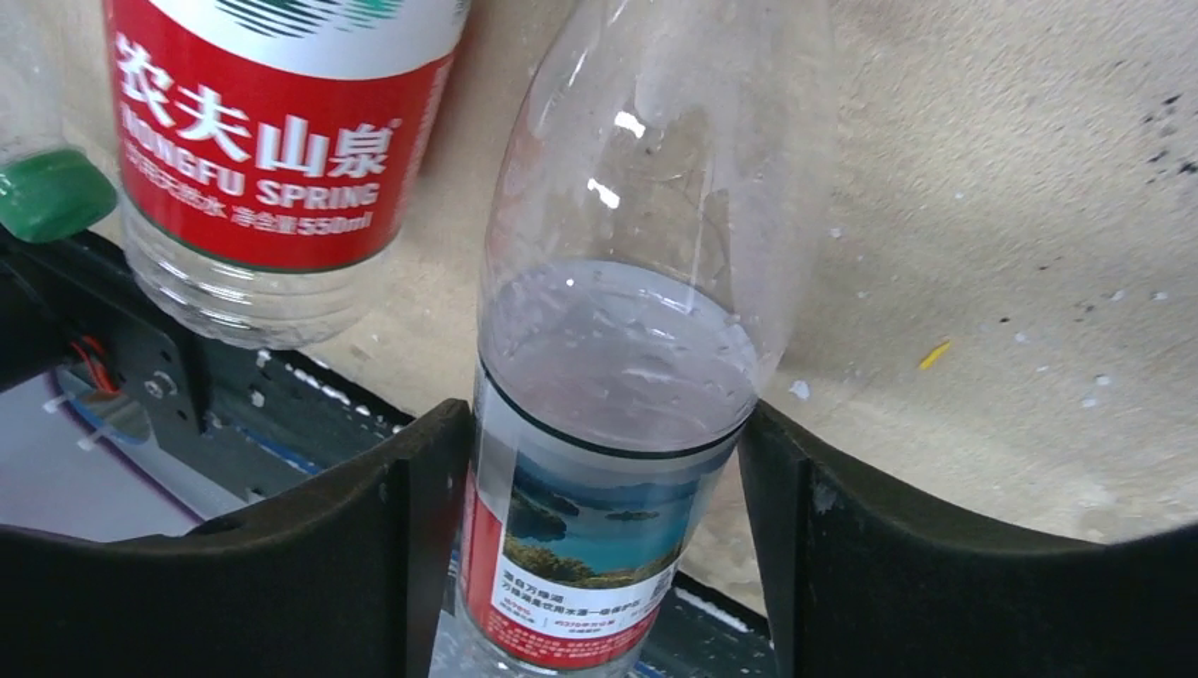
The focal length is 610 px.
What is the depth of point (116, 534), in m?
0.382
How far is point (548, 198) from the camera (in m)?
0.148
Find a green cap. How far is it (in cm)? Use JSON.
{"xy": [51, 191], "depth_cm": 19.3}
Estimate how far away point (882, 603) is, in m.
0.069
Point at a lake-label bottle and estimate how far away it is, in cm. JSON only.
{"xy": [623, 424], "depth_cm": 11.1}
